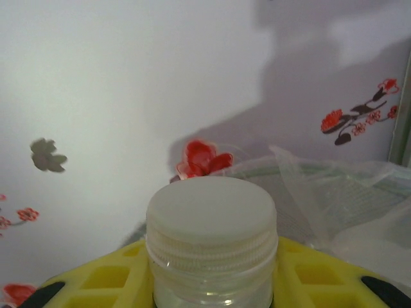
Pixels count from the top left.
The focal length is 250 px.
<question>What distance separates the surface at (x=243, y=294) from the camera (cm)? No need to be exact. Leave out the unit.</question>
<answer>7</answer>
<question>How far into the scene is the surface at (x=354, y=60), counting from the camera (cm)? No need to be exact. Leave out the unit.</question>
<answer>27</answer>
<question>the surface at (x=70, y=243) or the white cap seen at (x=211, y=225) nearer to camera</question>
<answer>white cap seen at (x=211, y=225)</answer>
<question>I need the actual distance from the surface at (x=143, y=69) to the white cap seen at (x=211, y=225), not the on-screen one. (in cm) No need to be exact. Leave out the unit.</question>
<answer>20</answer>
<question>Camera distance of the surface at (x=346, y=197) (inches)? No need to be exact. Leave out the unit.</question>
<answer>8</answer>
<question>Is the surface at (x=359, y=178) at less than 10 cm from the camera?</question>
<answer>no</answer>
